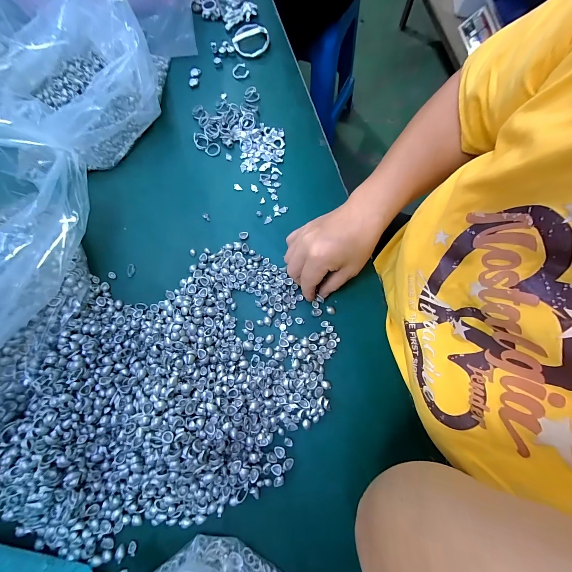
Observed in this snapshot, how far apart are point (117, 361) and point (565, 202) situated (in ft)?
1.30

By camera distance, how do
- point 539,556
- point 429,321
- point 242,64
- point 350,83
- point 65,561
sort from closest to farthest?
1. point 539,556
2. point 429,321
3. point 65,561
4. point 242,64
5. point 350,83

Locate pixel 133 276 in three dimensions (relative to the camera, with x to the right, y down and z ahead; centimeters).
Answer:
(-20.3, -1.3, 33.9)

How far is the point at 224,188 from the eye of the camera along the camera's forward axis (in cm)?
36.7

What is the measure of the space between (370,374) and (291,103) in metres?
0.41

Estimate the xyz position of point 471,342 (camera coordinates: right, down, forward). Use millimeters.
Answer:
(132, 40, 180)

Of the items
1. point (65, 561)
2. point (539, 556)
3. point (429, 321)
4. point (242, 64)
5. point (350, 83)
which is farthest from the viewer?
point (350, 83)

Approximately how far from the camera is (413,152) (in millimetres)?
268

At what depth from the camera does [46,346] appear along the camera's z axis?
28.3 cm

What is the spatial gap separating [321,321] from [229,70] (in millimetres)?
429

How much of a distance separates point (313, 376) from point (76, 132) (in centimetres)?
43.8

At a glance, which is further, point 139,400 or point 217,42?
point 217,42

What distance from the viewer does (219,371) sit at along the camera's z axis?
29.3 cm

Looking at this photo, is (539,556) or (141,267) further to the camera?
(141,267)

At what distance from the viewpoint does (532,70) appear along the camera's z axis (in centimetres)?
16.2

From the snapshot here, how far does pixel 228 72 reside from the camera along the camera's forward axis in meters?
0.41

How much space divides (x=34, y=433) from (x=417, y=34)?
1829mm

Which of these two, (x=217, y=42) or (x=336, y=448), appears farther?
(x=217, y=42)

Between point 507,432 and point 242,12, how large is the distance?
650 millimetres

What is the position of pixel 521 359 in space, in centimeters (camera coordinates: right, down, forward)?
(14.1, 4.4, 15.3)

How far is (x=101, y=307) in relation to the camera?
0.32 meters

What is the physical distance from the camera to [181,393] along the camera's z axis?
0.894ft

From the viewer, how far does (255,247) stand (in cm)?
33.9
